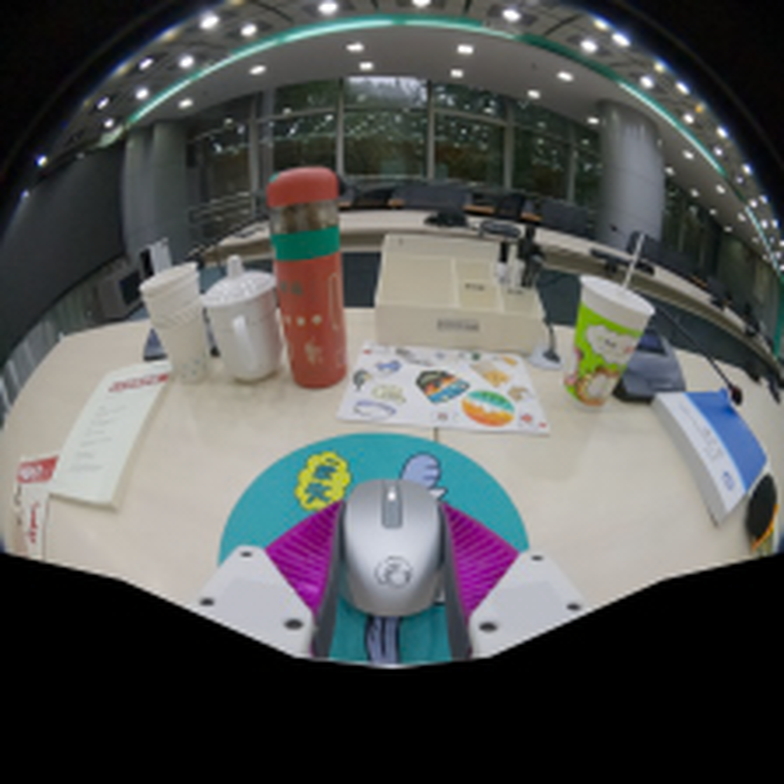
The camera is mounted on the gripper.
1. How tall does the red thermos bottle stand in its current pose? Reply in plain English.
It's 8.4 inches tall.
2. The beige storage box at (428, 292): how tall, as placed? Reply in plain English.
It's 4.2 inches tall.
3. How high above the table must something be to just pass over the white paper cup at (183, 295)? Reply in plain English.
Its top is 4.9 inches up.
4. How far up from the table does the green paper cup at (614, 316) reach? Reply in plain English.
Its top is 5.3 inches up.
